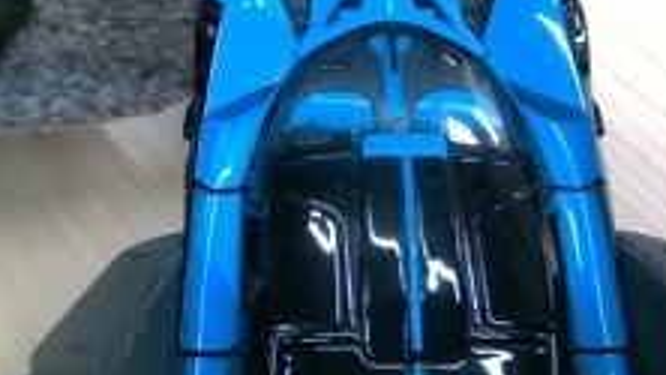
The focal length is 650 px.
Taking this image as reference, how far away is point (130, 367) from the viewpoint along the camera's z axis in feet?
0.21

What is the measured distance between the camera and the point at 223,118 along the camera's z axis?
91 millimetres

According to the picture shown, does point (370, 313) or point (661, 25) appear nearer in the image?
point (370, 313)

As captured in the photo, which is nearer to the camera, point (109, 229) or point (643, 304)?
point (643, 304)

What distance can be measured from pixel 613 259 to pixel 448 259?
0.076 feet

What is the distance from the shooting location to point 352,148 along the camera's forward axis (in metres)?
0.08

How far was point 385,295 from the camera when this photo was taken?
0.07 meters

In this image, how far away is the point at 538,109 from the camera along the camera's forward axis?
9.1cm

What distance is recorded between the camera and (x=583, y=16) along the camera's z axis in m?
0.10

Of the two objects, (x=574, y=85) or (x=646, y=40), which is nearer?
(x=574, y=85)

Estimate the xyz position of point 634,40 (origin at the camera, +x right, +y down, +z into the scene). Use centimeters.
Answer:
(10.2, -5.0, 22.4)

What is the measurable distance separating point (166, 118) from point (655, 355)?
0.17 meters

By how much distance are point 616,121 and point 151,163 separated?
0.483 feet

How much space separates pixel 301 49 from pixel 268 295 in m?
0.04

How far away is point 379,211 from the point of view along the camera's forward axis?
7.7cm

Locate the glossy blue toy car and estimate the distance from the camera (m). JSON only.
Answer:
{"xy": [400, 283], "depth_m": 0.073}

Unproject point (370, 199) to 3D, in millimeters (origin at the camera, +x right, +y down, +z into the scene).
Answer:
(5, 2, 78)

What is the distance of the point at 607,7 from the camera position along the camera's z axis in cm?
23.1
